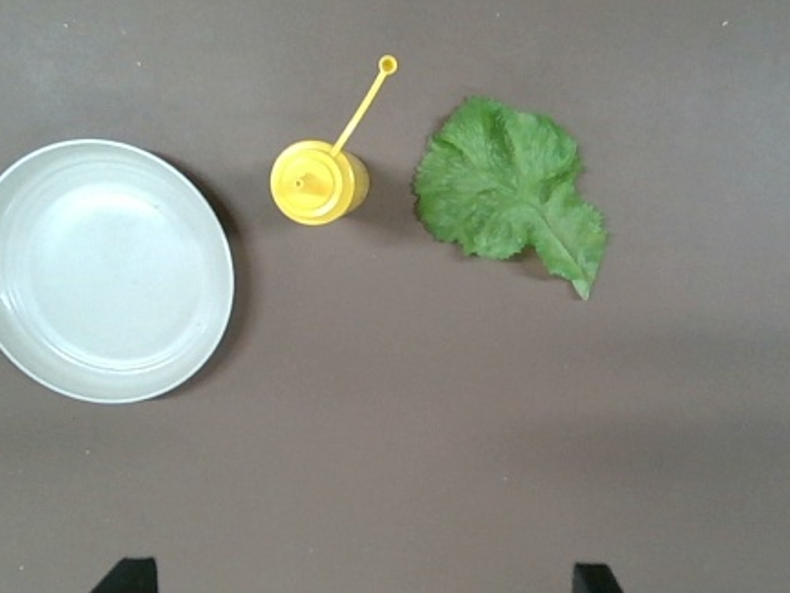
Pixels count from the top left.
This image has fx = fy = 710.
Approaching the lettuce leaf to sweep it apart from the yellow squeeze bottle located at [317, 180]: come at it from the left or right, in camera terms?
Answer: left
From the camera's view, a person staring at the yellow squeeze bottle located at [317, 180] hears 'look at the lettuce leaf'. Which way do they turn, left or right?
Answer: right
